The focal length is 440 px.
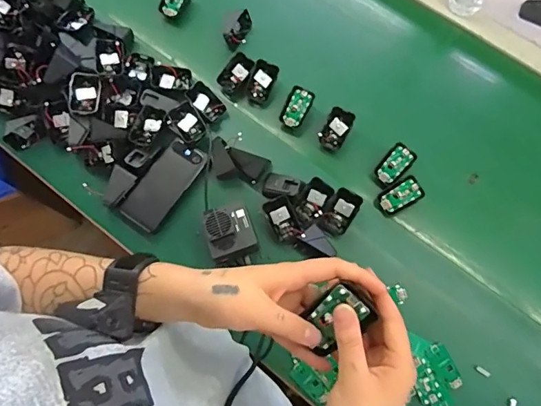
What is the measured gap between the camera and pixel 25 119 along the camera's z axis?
2.447 ft

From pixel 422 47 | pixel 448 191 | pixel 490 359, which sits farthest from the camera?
pixel 422 47

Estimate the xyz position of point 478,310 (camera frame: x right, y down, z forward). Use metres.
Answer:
(0.326, 0.166, 0.668)

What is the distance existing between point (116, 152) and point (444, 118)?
0.572m

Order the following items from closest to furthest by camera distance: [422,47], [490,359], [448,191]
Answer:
[490,359]
[448,191]
[422,47]

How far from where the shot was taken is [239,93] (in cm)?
76.9

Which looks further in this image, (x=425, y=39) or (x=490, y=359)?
(x=425, y=39)

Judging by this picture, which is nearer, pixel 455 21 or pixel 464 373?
pixel 464 373

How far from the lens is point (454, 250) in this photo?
710 millimetres

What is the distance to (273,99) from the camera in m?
0.778

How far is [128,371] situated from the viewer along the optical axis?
1.000ft

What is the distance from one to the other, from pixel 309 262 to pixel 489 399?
45.5cm

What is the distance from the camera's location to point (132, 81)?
2.503 ft

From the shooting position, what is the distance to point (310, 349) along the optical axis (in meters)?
0.370

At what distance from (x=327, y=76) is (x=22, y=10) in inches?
21.93

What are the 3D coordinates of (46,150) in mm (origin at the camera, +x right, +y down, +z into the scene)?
(-381, -92, 765)

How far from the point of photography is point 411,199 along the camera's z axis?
689 mm

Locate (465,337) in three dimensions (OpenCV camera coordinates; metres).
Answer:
(0.301, 0.206, 0.661)

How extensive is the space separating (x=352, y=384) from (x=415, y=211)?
1.502 ft

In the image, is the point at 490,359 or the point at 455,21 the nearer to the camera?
the point at 490,359

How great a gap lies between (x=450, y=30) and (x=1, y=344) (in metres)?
0.851

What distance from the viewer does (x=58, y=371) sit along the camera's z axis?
26.1 centimetres

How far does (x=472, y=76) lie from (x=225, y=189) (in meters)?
0.500
